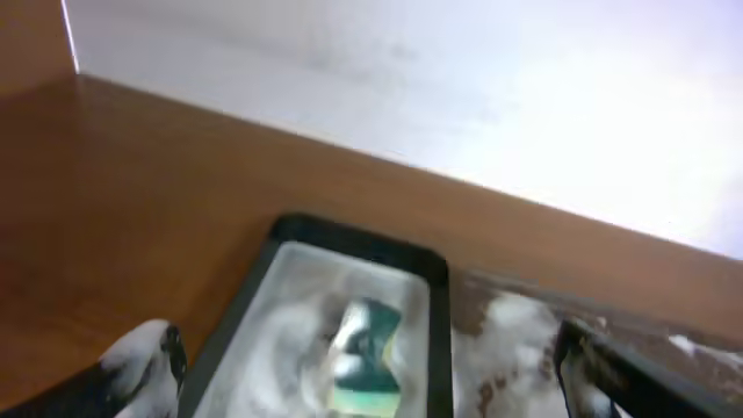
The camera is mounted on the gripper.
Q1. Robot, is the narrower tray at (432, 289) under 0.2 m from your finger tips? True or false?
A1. False

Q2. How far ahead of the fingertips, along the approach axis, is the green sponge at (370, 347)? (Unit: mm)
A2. 154 mm along the approach axis.

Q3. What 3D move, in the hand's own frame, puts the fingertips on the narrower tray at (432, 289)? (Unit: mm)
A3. Go 65 mm to the right, 187 mm down and 261 mm forward.

